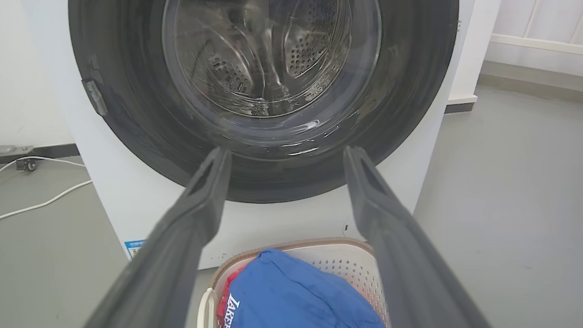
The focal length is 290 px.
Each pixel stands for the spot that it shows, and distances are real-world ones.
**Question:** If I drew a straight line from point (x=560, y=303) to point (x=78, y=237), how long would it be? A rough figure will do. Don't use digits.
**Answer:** one hundred twelve centimetres

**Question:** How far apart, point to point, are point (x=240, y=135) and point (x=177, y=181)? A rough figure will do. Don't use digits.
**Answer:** twelve centimetres

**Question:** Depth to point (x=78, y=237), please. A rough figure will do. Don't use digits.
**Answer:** seventy-five centimetres

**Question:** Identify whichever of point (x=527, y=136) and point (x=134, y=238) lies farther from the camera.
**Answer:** point (x=527, y=136)

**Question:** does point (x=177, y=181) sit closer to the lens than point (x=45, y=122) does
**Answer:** yep

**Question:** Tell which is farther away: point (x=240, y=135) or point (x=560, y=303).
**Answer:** point (x=560, y=303)

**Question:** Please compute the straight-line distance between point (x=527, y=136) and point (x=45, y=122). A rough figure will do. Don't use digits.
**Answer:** one hundred seventy-eight centimetres

